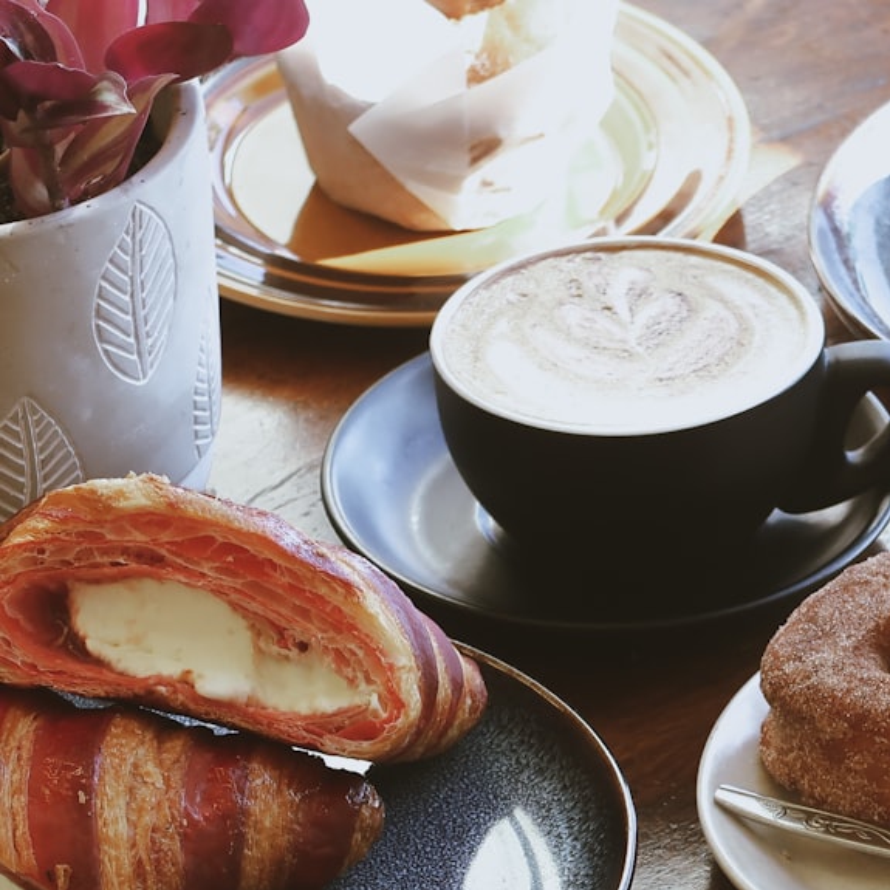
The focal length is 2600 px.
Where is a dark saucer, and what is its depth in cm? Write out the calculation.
Location: (480, 559)
Endpoints: (322, 489), (842, 568)
Span in the image = √((842 - 322)² + (568 - 489)²) = 526 px
Physical span ≈ 15.5 cm
Distance = focal length × physical span / span in the image = 2600 × 15.5 / 526 = 76.6 cm
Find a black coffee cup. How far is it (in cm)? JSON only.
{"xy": [658, 406], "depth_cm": 72.8}
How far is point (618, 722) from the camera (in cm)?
71.3
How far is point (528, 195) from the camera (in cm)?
94.5
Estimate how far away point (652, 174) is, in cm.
97.1
